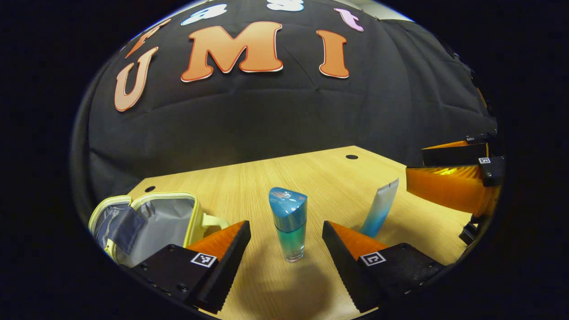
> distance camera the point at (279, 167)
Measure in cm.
Approx. 56.7 cm
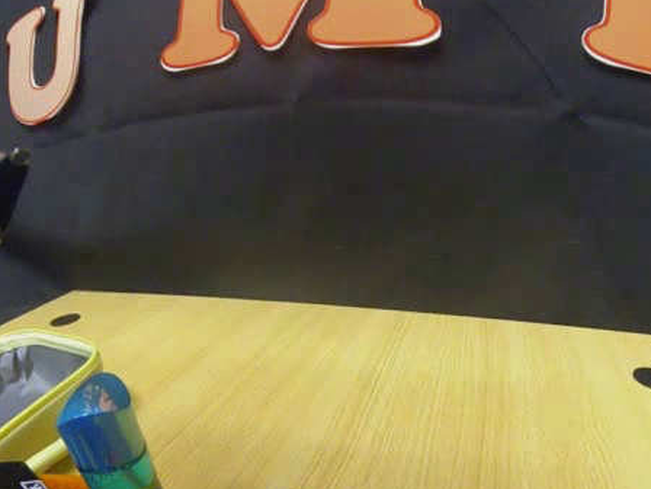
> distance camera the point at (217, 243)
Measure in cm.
Approx. 65.1 cm
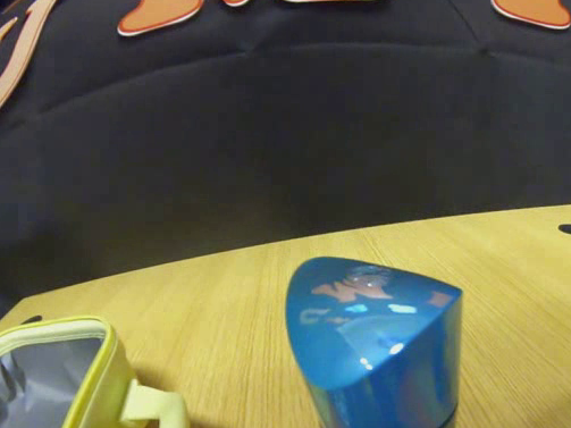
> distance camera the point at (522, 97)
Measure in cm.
Approx. 49.6 cm
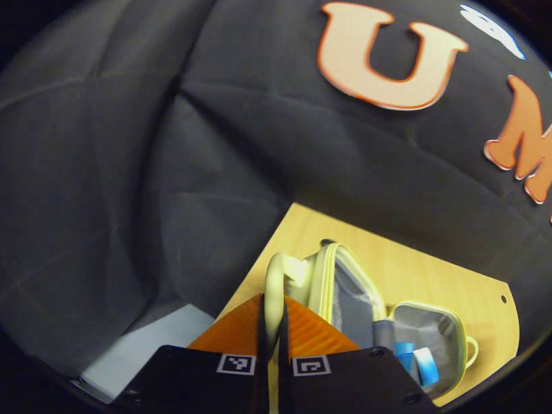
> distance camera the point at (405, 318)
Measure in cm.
Approx. 35.5 cm
